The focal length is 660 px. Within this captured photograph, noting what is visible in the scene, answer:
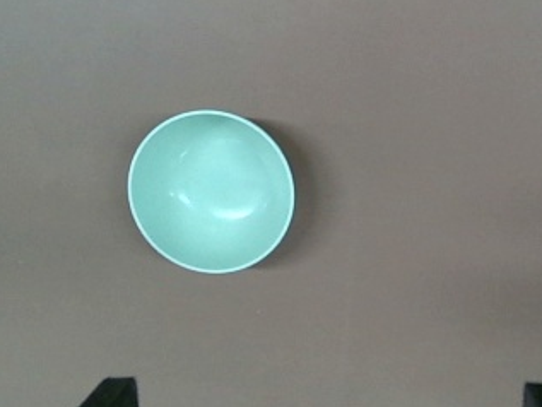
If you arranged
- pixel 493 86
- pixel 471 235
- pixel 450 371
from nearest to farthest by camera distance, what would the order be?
pixel 493 86 < pixel 471 235 < pixel 450 371

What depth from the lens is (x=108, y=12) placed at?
583 millimetres

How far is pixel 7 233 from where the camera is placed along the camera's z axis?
0.65 metres

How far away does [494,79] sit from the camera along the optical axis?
0.53 meters

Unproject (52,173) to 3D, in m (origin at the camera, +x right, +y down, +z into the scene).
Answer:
(-0.193, -0.028, 0.631)

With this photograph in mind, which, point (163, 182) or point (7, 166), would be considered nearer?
point (163, 182)

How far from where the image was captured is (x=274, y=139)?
58.5 cm

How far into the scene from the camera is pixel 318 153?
58.1 centimetres

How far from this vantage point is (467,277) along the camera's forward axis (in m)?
0.58

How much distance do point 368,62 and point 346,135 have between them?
6.6cm

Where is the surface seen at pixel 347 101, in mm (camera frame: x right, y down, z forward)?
(67, -88, 564)

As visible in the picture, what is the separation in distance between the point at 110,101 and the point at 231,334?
0.24 metres

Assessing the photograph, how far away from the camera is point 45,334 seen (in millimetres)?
674

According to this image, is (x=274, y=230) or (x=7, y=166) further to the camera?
(x=7, y=166)

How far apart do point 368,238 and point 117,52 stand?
0.894ft

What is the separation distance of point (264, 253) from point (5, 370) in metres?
0.30

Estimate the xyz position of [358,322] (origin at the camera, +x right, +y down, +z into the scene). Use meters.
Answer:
(0.082, 0.109, 0.614)

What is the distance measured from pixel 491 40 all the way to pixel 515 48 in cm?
2.2

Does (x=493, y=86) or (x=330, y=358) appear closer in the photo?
(x=493, y=86)

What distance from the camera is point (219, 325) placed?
2.102 feet

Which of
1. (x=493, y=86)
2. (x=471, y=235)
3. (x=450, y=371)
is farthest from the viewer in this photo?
(x=450, y=371)

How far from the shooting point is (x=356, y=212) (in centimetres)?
58.8

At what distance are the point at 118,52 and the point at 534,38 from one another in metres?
0.35
